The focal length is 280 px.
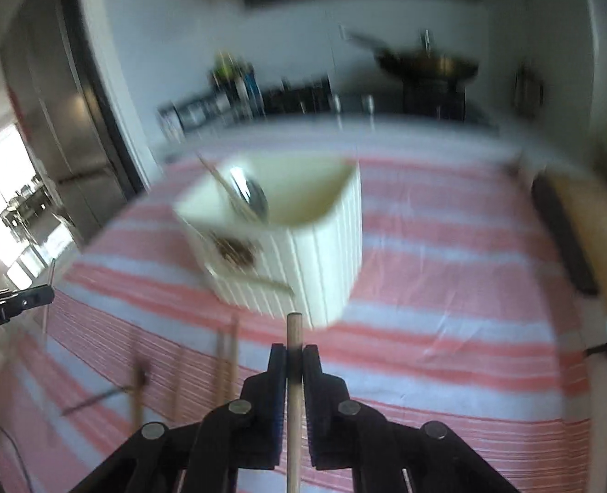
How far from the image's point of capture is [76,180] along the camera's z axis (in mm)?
998

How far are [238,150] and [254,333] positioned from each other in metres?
0.513

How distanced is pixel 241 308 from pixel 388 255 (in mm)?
190

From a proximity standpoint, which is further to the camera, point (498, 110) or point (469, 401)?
point (498, 110)

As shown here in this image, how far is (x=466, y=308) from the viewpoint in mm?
262

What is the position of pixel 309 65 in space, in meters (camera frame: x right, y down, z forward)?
(0.033, -0.753, 0.998)

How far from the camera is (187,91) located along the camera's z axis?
0.899 m

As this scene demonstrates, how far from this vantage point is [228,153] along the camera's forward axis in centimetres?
66.4

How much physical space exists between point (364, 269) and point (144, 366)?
0.285m

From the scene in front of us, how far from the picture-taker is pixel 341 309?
285 millimetres

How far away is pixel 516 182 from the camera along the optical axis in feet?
1.425

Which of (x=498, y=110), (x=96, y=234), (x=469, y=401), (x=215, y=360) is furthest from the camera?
(x=96, y=234)

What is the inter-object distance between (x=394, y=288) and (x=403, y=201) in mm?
181

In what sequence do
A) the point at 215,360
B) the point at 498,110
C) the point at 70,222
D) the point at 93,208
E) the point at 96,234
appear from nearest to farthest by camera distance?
the point at 215,360
the point at 498,110
the point at 93,208
the point at 96,234
the point at 70,222

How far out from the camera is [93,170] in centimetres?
89.3

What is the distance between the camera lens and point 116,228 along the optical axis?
53.1 cm

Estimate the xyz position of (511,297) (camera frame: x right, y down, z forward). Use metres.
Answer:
(0.240, 0.051, 0.255)

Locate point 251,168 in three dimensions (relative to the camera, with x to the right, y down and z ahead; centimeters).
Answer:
(-6.1, -9.4, 32.5)

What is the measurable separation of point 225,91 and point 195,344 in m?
1.024

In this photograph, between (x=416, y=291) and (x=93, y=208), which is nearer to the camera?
(x=416, y=291)

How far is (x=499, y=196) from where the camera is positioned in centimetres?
40.7

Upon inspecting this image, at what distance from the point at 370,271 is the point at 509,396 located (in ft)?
0.691

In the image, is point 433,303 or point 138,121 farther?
point 138,121
